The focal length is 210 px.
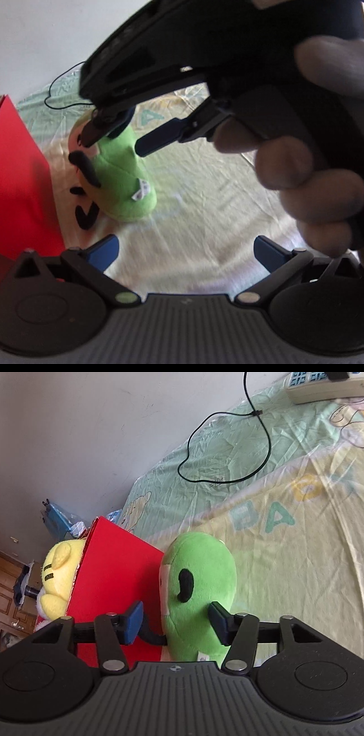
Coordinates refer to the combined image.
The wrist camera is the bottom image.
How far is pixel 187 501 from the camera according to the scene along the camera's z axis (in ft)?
1.23

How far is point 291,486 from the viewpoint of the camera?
212 mm

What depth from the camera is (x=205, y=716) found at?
0.04m

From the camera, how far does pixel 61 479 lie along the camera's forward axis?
2.363 ft

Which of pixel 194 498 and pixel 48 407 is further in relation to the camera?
pixel 48 407

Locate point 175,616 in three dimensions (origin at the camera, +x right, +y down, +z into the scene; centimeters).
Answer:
(-0.4, 4.4, 14.3)

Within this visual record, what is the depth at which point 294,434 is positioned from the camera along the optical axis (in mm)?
237

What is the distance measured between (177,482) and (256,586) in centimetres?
31.7

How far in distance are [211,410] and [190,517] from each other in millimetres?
322

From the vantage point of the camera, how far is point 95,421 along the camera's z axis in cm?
48.7

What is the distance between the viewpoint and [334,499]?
0.541 ft

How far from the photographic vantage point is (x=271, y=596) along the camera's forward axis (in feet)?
0.60

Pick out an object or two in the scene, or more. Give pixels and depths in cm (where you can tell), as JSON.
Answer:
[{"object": "white power strip", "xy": [329, 386]}, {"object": "green plush toy", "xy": [198, 574], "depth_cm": 14.5}, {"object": "red box", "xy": [117, 574], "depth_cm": 23.5}, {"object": "yellow plush toy", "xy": [59, 574], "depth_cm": 20.4}, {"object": "blue bag", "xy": [58, 515], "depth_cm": 85.6}, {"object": "black cable", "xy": [226, 450]}]

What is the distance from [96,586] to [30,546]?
171.3 cm

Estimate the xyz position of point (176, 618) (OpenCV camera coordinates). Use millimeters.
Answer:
(-4, 45, 142)

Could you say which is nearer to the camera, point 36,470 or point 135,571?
point 135,571

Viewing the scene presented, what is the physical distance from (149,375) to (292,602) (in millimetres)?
540

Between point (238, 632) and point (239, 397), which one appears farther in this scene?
point (239, 397)
